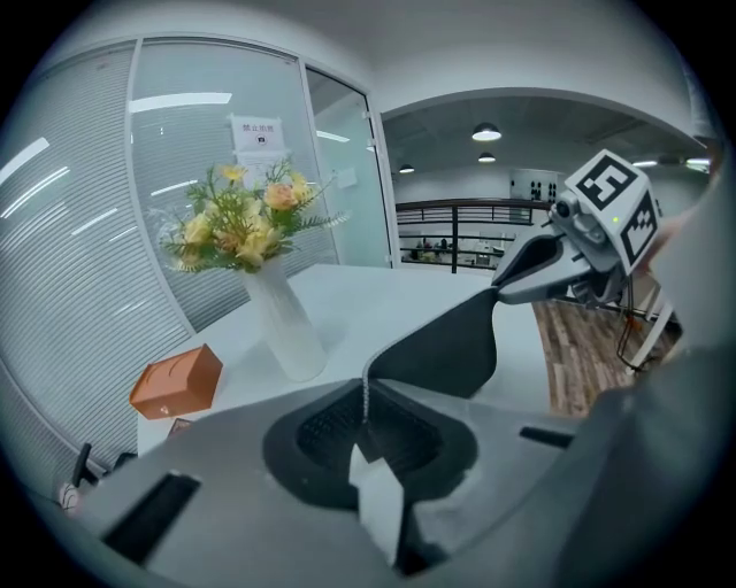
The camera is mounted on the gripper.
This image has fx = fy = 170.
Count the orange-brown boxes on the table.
One box.
Please report the distance between the lens and pixel column 406, row 330. No need to be exact.
39 centimeters.
For my depth test, please say which of pixel column 234, row 252 and pixel column 273, row 323 is the farther object.
Pixel column 273, row 323.
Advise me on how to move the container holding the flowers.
Grip it gently around the body and keep it upright so it doesn't tip over or spill the flowers.
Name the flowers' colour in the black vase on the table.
The vase is white; the flowers are mostly yellow.
Is pixel column 380, row 165 further away from the camera than the white vase at column 281, row 329?
Yes.
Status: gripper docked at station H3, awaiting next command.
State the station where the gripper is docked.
Station H3.
